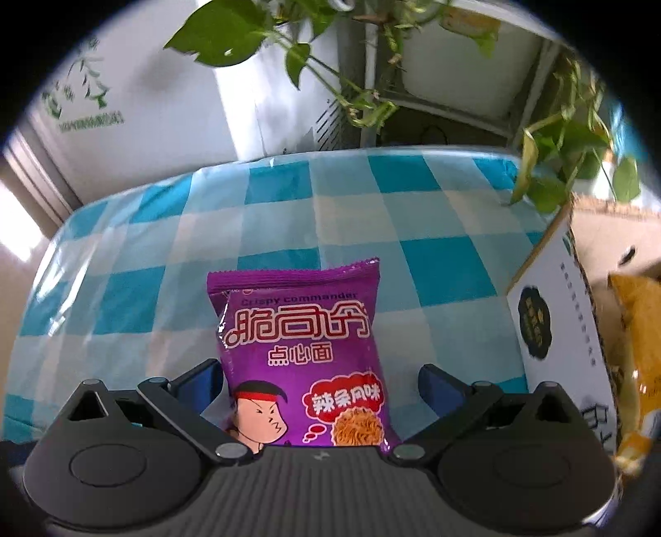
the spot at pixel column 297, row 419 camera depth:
12 centimetres
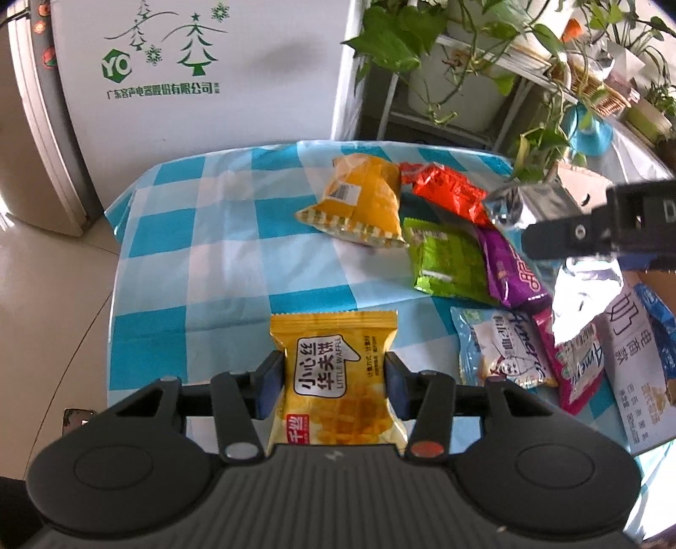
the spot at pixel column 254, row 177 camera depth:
30 centimetres
